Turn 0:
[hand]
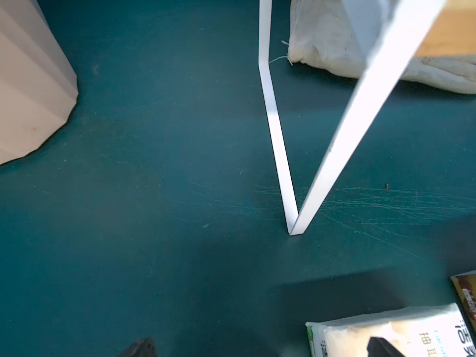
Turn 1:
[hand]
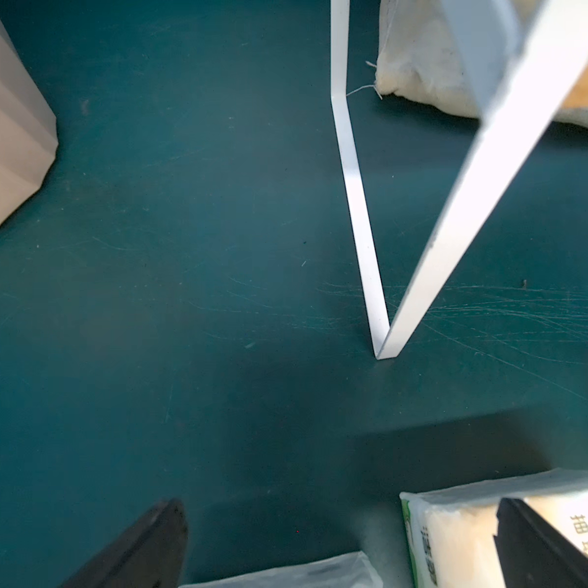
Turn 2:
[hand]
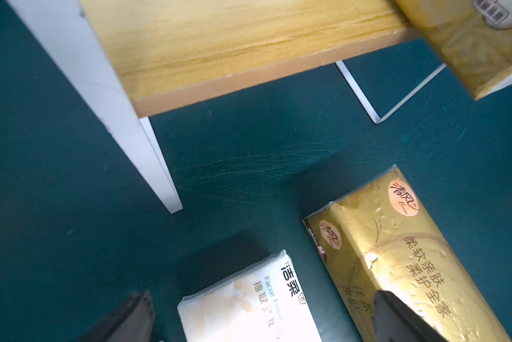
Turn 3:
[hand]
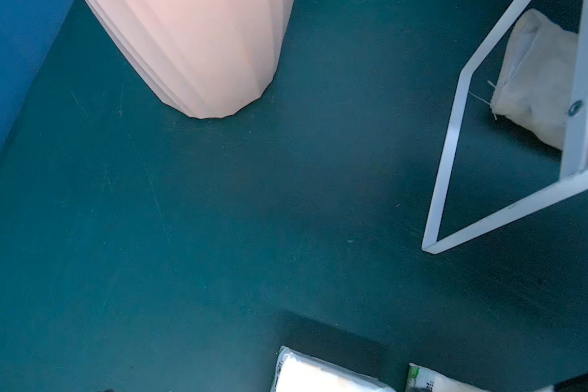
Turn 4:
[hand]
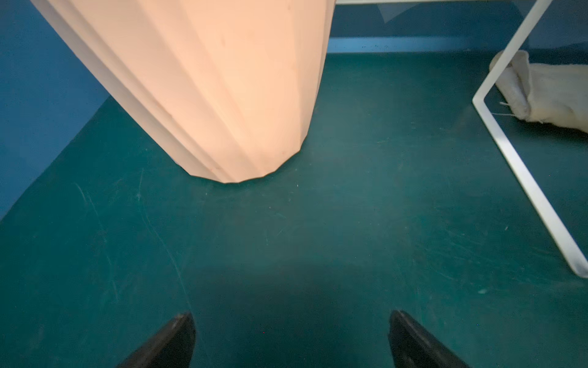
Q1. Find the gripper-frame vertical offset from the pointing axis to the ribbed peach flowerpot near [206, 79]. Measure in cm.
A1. Up: 8.9 centimetres.

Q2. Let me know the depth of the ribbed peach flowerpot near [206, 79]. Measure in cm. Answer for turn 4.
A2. 9.1 centimetres.

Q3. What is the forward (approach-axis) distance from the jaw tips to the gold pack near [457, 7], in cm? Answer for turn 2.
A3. 6.4 centimetres.

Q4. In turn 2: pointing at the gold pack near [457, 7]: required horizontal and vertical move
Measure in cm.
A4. Right: 9.1 centimetres, up: 9.6 centimetres.

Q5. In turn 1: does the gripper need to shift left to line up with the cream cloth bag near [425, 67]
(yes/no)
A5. No.

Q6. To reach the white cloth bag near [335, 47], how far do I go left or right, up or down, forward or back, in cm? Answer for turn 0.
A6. Right: 8.0 centimetres, up: 12.5 centimetres, forward: 22.9 centimetres.

